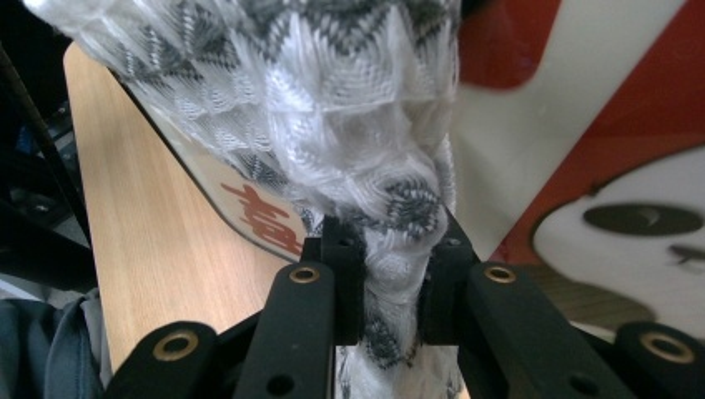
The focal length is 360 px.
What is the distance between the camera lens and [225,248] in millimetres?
243

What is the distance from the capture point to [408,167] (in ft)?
0.23

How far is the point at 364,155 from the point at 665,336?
0.192 feet

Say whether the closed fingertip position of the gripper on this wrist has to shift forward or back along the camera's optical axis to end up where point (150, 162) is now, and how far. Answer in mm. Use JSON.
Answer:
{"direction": "forward", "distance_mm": 178}

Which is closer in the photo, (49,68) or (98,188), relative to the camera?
(98,188)

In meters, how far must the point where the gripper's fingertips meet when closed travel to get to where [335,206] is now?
0.04

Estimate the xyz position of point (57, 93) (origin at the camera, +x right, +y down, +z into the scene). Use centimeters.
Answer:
(-100.4, -36.7, 122.6)

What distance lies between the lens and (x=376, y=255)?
7.8cm

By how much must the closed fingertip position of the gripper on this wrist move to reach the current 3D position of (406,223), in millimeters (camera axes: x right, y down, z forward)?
(2, -4, -39)

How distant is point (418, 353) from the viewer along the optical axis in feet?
0.28

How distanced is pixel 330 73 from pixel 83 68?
0.42m

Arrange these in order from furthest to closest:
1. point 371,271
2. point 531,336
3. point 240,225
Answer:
point 240,225, point 371,271, point 531,336

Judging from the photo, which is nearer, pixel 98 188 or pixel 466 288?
pixel 466 288

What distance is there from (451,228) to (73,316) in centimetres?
32.0

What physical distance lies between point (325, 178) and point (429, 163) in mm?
21

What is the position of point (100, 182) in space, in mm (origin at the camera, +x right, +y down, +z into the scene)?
(-209, -16, 299)

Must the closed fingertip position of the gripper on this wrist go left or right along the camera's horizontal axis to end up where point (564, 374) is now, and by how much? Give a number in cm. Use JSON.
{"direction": "right", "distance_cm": 2.0}

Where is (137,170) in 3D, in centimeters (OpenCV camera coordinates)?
(-17.4, -2.5, 29.2)

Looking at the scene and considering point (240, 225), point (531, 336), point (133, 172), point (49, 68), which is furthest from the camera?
point (49, 68)

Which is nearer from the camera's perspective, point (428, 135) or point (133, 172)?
point (428, 135)

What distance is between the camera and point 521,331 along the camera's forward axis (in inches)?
2.25

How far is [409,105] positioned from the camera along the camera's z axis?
2.60 inches

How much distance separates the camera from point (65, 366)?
0.787 ft

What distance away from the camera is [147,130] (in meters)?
0.30

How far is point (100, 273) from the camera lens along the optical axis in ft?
0.88

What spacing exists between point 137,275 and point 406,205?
0.829 ft

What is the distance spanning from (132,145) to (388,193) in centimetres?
30.5
